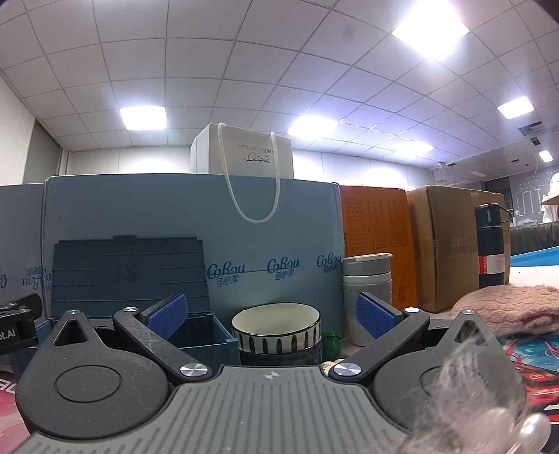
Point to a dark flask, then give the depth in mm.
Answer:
(491, 244), 386 mm

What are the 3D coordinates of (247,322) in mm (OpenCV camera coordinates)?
(-27, 110, 305)

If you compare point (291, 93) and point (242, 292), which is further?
point (291, 93)

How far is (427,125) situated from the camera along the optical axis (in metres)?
3.285

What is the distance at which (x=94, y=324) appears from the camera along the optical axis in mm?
76

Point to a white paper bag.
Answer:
(245,154)

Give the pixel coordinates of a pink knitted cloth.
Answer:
(507, 306)

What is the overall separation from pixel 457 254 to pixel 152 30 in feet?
7.717

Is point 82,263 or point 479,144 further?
point 479,144

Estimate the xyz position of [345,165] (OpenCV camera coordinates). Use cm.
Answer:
(141.3, -124.4, 459.7)

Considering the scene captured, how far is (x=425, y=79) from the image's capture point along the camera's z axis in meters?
2.179

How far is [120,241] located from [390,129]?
418.3 cm

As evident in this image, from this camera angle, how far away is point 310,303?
392 millimetres

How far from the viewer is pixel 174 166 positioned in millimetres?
3754

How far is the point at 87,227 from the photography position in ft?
0.896

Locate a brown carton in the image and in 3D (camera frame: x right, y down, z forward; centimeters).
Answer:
(451, 244), at (40.2, 2.8, 47.6)

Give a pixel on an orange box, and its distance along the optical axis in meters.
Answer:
(374, 244), 0.493 meters

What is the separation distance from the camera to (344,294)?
0.401 metres

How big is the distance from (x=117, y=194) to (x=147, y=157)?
12.766 ft

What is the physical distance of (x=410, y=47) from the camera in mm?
1710

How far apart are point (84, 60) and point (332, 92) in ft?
8.749

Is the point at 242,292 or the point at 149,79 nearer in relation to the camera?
the point at 242,292

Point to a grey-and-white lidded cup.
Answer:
[367,279]
